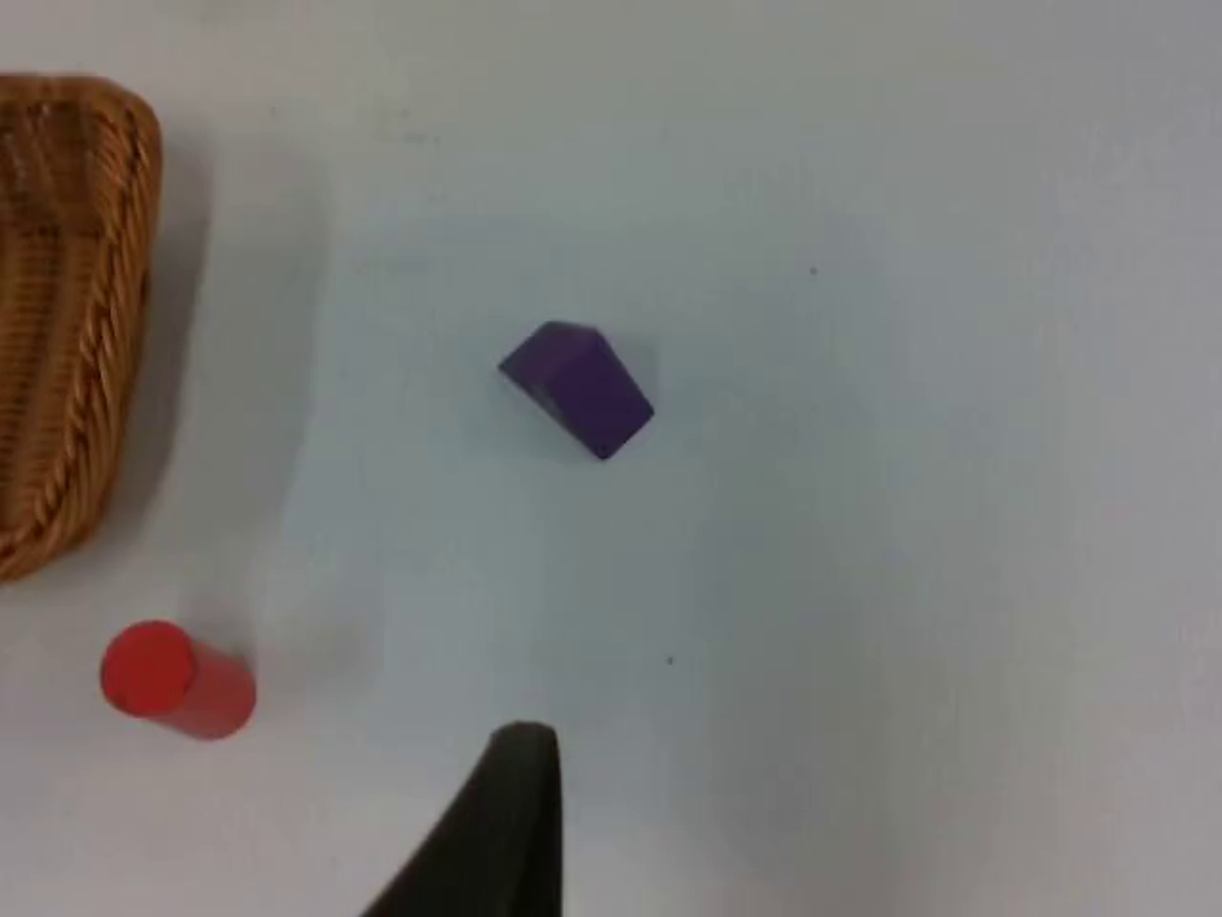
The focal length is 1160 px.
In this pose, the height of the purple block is four centimetres.
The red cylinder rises six centimetres from the table.
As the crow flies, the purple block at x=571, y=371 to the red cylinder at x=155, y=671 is seventeen centimetres.
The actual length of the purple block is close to six centimetres.
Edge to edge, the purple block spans three centimetres.
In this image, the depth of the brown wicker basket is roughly forty-five centimetres.
